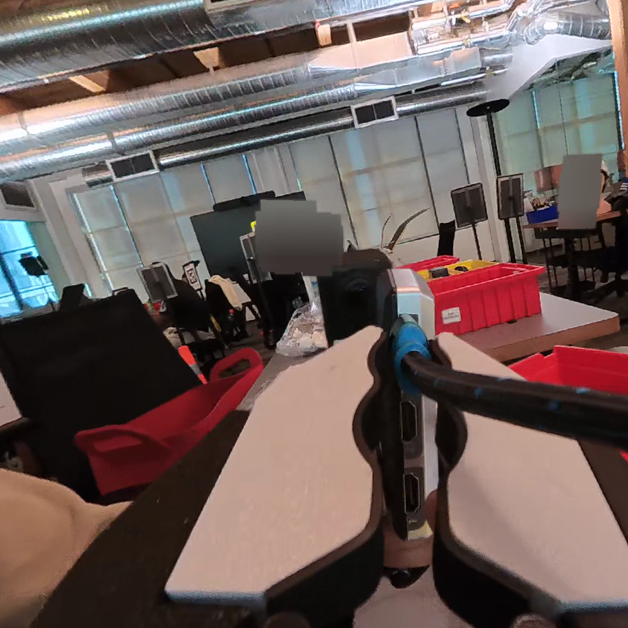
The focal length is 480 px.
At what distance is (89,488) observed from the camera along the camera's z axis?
1099 mm

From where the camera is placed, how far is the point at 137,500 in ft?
0.26

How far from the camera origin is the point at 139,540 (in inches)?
2.86

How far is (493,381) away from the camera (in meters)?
0.08

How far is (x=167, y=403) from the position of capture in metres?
1.30

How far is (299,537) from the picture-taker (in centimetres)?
6.9

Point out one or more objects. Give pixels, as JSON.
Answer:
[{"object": "blue-collared plug", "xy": [408, 342]}]

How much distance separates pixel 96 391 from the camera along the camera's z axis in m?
1.25
